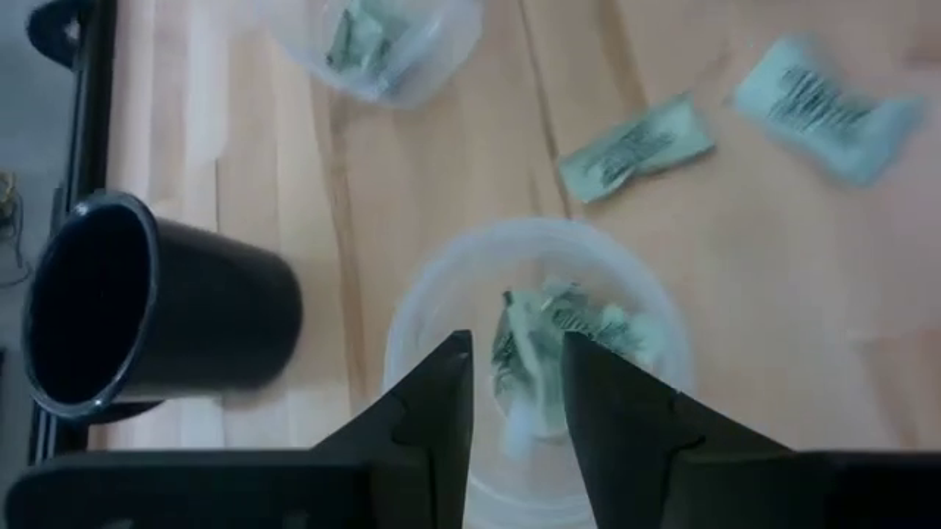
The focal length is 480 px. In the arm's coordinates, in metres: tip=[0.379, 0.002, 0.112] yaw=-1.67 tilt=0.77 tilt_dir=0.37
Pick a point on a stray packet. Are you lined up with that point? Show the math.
Stray packet: pixel (850, 127)
Going straight down, the gripper lands at: (599, 384)
Offset right in the image ≈ 0.102 m
Offset up in the image ≈ 0.087 m
Image right, in the arm's axes = (cos(yaw), sin(yaw)) = (cos(-1.67), sin(-1.67)) = (-0.099, -0.995)
Image up, in the arm's axes = (-sin(yaw), cos(yaw)) = (0.995, -0.099)
Move = offset right × image right + offset up × image up = 0.102 × (-0.099, -0.995) + 0.087 × (0.995, -0.099) = (0.076, -0.110) m
Target = tip + move = (0.379, 0.002) + (0.076, -0.110) = (0.455, -0.108) m
Distance to move = √(0.076² + (-0.110)²) = 0.134 m
Lined up (within 0.02 m)? 0.134 ≥ 0.02, so no
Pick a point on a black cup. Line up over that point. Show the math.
Black cup: pixel (162, 310)
Going straight down, the gripper lands at: (599, 384)
Offset right in the image ≈ -0.159 m
Offset up in the image ≈ 0.028 m
Image right, in the arm's axes = (cos(yaw), sin(yaw)) = (cos(-1.67), sin(-1.67)) = (-0.099, -0.995)
Image up, in the arm's axes = (-sin(yaw), cos(yaw)) = (0.995, -0.099)
Move = offset right × image right + offset up × image up = -0.159 × (-0.099, -0.995) + 0.028 × (0.995, -0.099) = (0.044, 0.155) m
Target = tip + move = (0.379, 0.002) + (0.044, 0.155) = (0.423, 0.157) m
Distance to move = √(0.044² + 0.155²) = 0.161 m
Lined up to begin with (within 0.02 m)? 0.161 ≥ 0.02, so no
